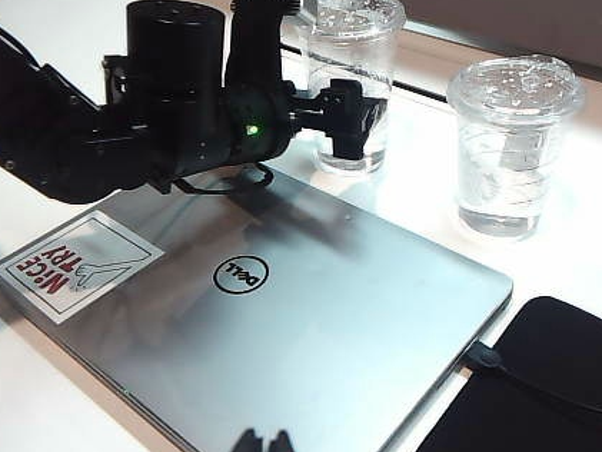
which is nearer, pixel (568, 105) or the coffee cup seen at (351, 27)
Reply in plain English. Pixel (568, 105) is the nearer one.
Is pixel (388, 42) located more distant from the camera compared to pixel (76, 195)? Return a boolean. True
For the log: distance between the coffee cup seen at (351, 27) and pixel (130, 12), in inches? Reply in plain English. About 7.3 inches apart.
camera to pixel (175, 293) distance pls
In inches, please. Reply in plain English. That's 18.4 inches.
Pixel (99, 113) is how far from the camera, in inches? Reply in plain English. Roughly 15.8 inches from the viewpoint.
Report the depth value at pixel (339, 62). In inches, please. Reply in plain English. It's roughly 20.6 inches from the lens.
